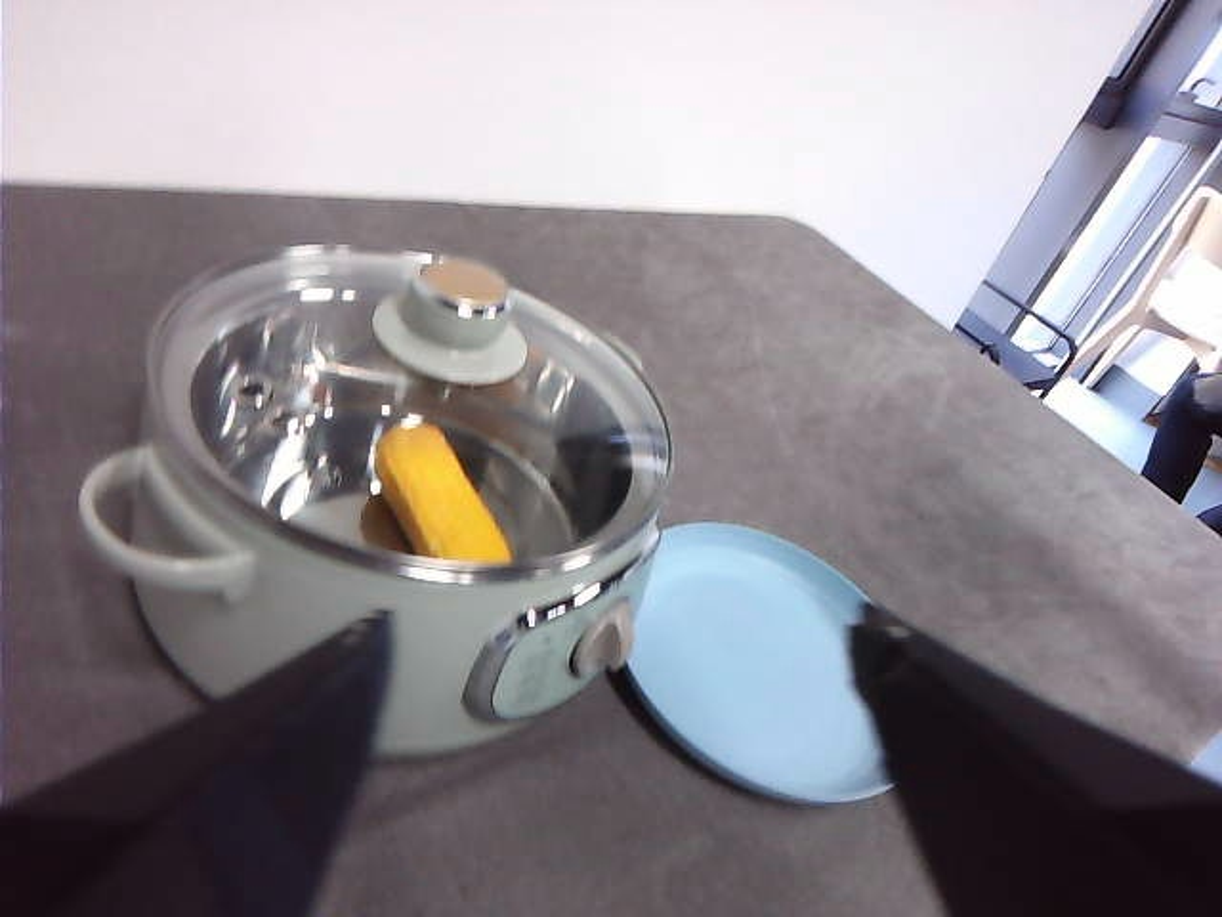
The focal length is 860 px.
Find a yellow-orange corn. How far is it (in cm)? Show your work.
Pixel: (445, 491)
Opposite edges: (397, 525), (472, 482)
Size in pixels = sqrt((472 - 397)^2 + (525 - 482)^2) = 86 px
Actual size: about 4.4 cm
Distance from the camera = focal length * actual size / size in pixels = 860 * 4.4 / 86 = 44.0 cm
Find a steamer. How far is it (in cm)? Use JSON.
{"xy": [380, 516], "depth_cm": 48.1}
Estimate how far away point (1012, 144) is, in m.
1.466
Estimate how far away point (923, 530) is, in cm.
71.1
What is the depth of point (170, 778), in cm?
8.3
